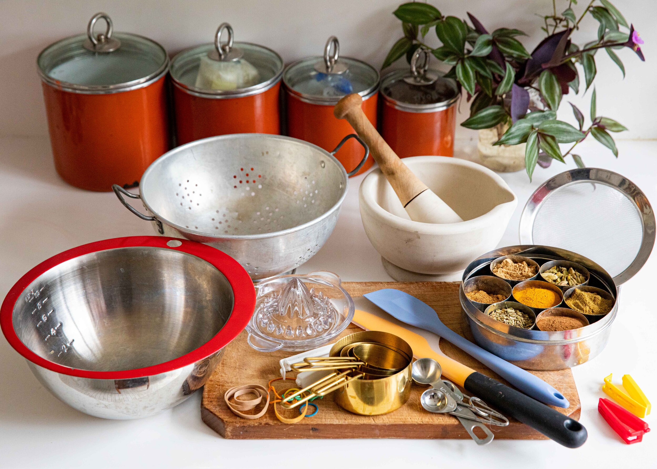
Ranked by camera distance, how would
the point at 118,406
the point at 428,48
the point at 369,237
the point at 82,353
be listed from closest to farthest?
the point at 118,406
the point at 82,353
the point at 369,237
the point at 428,48

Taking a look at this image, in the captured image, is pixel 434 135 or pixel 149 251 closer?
pixel 149 251

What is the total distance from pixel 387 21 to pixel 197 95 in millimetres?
409

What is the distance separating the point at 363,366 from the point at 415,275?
252mm

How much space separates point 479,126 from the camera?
109 centimetres

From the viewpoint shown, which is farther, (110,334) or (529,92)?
(529,92)

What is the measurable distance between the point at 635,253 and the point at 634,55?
0.56 meters

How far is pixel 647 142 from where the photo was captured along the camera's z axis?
4.38 feet

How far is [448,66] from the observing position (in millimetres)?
1265

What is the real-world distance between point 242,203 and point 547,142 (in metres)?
0.53

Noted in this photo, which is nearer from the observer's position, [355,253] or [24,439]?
[24,439]

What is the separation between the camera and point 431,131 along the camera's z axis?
115cm

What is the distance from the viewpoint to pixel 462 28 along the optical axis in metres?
1.08

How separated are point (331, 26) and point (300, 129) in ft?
0.74

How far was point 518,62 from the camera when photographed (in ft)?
3.67

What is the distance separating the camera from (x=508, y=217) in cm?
89

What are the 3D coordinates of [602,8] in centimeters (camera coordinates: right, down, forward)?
(48, -40, 106)

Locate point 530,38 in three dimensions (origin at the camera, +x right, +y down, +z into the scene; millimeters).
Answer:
(404, -392, 1215)

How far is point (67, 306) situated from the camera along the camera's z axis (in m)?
0.78

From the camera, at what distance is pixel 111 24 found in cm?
112

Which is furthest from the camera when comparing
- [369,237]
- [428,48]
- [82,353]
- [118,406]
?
[428,48]

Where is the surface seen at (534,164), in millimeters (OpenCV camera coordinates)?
(353, -120, 1041)

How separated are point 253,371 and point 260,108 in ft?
1.80
